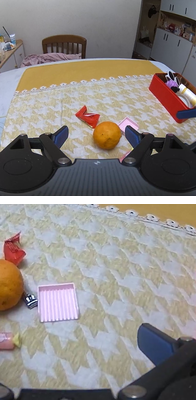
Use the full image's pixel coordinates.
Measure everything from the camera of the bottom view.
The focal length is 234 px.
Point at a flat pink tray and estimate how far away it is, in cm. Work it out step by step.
Position in the image: (59, 303)
Edges: (37, 304), (77, 300)
Size in the image = sqrt((77 - 37)^2 + (304 - 300)^2) = 40 px
Real size: about 4.5 cm
Distance = focal length * real size / size in the image = 234 * 4.5 / 40 = 26.3 cm
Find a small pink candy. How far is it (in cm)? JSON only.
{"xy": [4, 340], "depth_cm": 21.4}
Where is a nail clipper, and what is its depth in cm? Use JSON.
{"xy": [31, 300], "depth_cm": 25.5}
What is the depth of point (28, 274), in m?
0.290
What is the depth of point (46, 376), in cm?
20.4
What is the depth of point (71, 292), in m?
0.269
